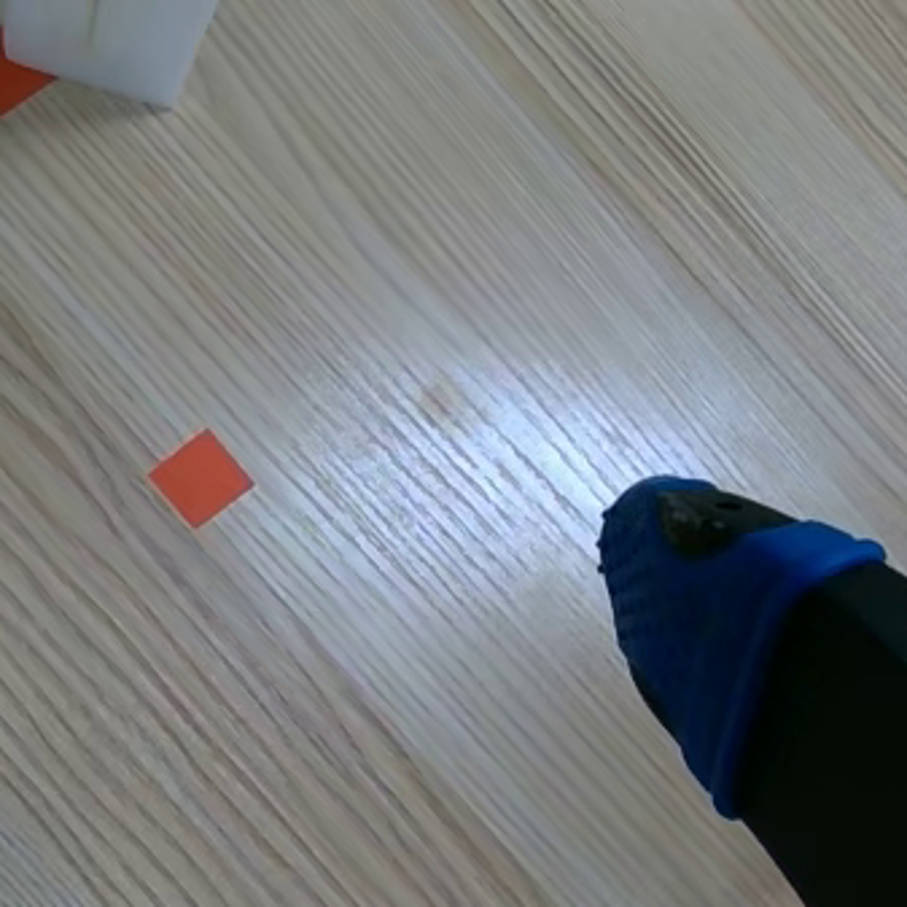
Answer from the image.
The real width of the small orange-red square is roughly 2 centimeters.
